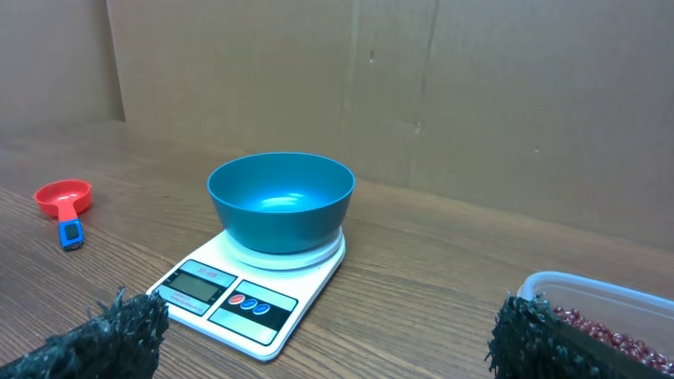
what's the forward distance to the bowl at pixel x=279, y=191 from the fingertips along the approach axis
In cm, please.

35.4 cm

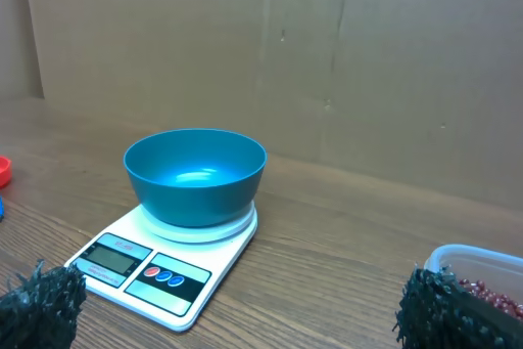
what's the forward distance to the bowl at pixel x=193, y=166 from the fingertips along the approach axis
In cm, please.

35.4 cm

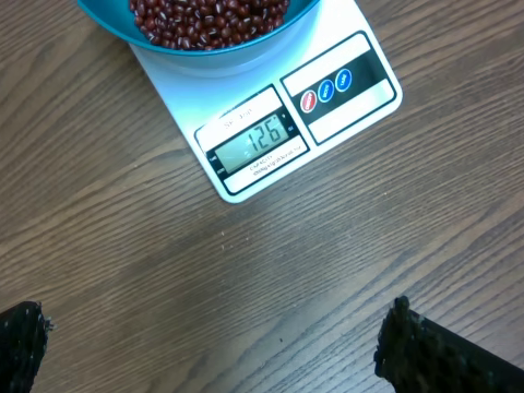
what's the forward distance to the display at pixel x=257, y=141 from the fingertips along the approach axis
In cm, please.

18.1 cm

